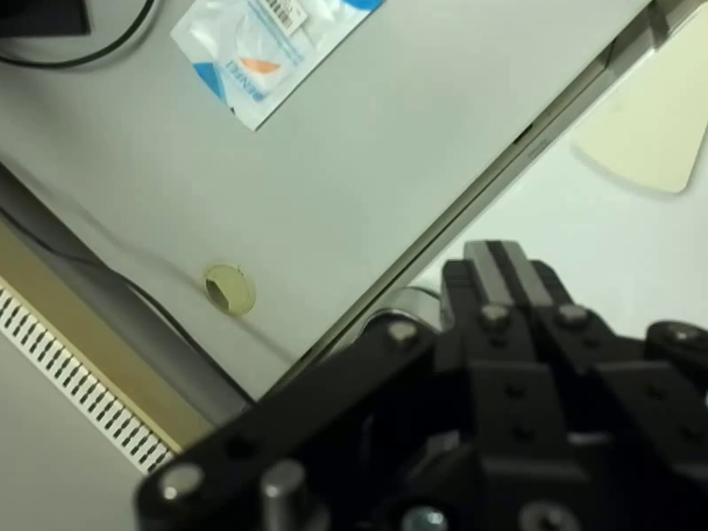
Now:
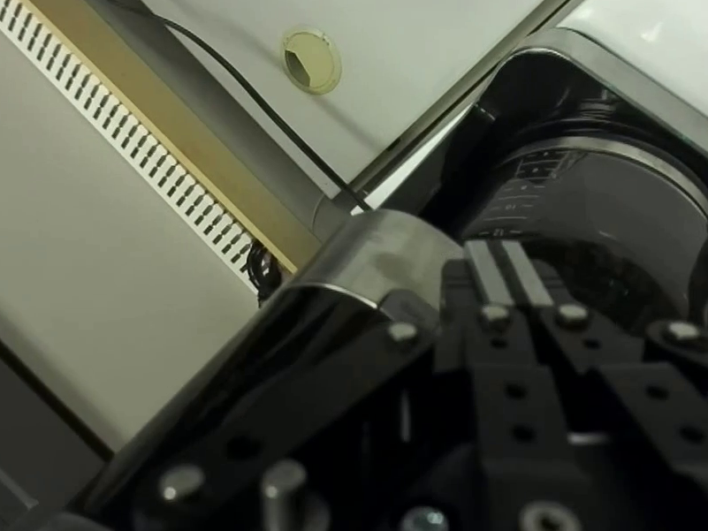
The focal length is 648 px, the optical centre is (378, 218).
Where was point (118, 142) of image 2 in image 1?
[52, 375]
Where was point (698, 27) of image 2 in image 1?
hidden
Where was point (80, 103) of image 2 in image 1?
[19, 342]
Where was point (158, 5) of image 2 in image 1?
[99, 246]
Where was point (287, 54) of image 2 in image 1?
[208, 282]
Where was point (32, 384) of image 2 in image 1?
out of view
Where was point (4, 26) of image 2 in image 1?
out of view
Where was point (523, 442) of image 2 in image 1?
on the gripper
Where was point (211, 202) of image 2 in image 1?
[138, 426]
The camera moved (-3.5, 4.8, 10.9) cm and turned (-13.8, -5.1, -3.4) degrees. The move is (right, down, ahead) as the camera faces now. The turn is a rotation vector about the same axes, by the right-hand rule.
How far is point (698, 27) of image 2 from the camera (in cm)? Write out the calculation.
In image 1: hidden, so can't triangulate
Depth ~ 34.1 cm
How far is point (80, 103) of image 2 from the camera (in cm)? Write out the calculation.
In image 1: (19, 342)
Lens distortion: small
With the camera's turn undone = (19, 342) rotated by (13.8, 5.1, 3.4) degrees = (93, 164)
Disparity in y = 164 - 103 = 61 px
Pixels from centre = 164 - 218 = -54 px
Depth = (focal length * move down - pixels from centre * move ahead) / disparity = (648 * 4.8 - (-54) * 10.9) / 61 = (3110.4 - (-588.6)) / 61 = 3699 / 61 = 60.6 cm
